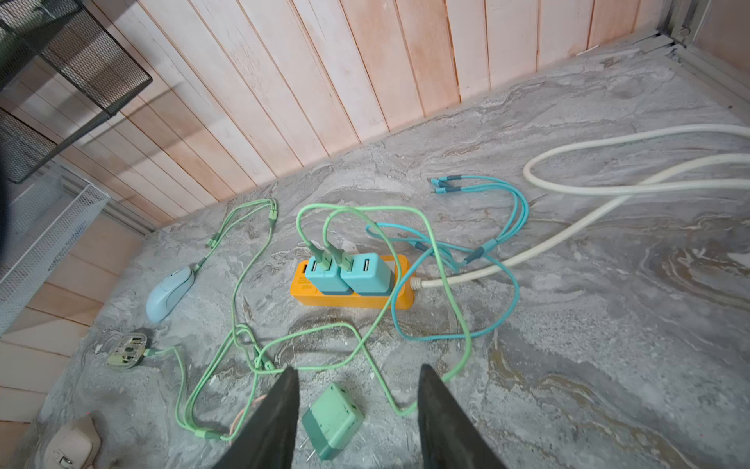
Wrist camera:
**Question:** How much is the width of the teal adapter at (371,277)? Report lengths in m.
**Answer:** 0.051

**Question:** I'd like the distance from the camera to the pale blue mouse. Report lengths in m.
**Answer:** 0.495

**Question:** the depth at the orange power strip? Report lengths in m.
**Answer:** 0.340

